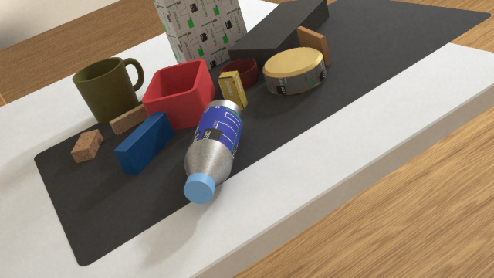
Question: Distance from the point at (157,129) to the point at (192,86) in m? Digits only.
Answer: 0.14

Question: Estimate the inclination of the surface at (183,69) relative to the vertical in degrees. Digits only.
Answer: 0

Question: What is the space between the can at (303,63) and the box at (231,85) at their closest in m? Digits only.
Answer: 0.04

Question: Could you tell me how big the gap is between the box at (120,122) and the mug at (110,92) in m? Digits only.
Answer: 0.03

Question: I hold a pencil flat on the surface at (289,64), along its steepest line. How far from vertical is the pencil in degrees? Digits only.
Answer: 90

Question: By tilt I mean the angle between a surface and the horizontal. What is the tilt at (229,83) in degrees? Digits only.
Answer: 90

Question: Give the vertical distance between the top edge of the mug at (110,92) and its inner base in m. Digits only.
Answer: 0.07

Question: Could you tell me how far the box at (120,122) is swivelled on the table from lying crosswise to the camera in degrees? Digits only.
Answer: 35

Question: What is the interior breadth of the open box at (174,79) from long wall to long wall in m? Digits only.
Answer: 0.07

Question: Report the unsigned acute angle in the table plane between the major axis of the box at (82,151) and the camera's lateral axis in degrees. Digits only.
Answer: 90

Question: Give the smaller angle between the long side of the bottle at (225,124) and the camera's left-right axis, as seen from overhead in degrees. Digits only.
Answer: 82

